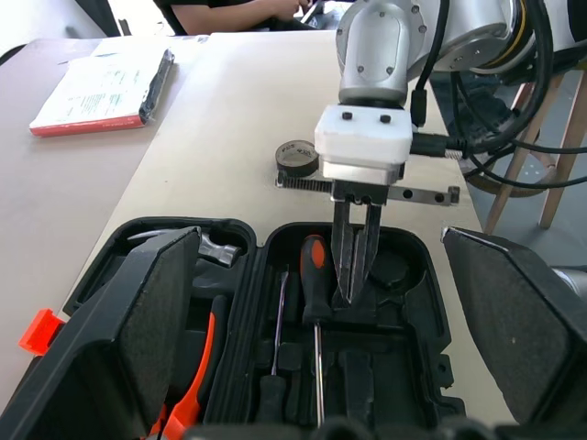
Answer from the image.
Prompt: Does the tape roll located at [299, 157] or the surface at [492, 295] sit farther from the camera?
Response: tape roll located at [299, 157]

